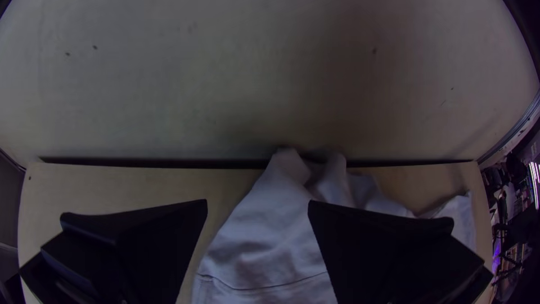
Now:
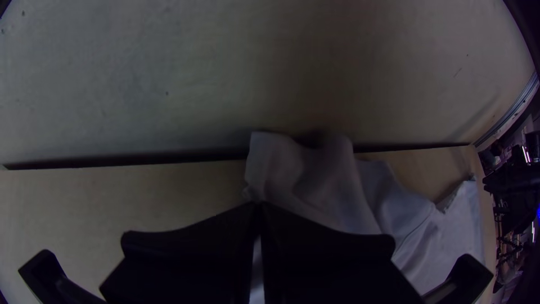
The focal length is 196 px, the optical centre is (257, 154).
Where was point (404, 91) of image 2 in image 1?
[391, 121]
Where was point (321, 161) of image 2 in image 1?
[321, 173]
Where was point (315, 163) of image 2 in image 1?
[317, 174]
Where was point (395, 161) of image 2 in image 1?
[386, 175]
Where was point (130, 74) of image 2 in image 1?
[191, 108]
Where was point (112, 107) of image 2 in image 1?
[172, 127]
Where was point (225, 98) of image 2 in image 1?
[256, 127]
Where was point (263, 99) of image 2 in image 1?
[282, 129]
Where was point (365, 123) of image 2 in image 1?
[359, 145]
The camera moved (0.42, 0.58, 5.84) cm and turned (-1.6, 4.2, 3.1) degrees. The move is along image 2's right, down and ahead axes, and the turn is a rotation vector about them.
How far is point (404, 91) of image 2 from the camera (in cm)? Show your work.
Match in image 1: (391, 121)
Lens distortion: too large to triangulate
Depth ≈ 12.8 cm
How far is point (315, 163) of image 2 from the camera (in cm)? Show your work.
Match in image 1: (317, 174)
Lens distortion: small
Without the rotation = (317, 174) rotated by (1.6, -4.2, -3.1) degrees = (302, 165)
Disparity in x = 302 − 315 = -13 px
Pixels from centre = 302 − 257 = 45 px
Depth = (focal length × move right − pixels from centre × move ahead) / disparity = (196 × 0.42 − 45 × 5.84) / (-13) = (82.32 − 262.8) / (-13) = -180.48 / (-13) = 13.9 cm
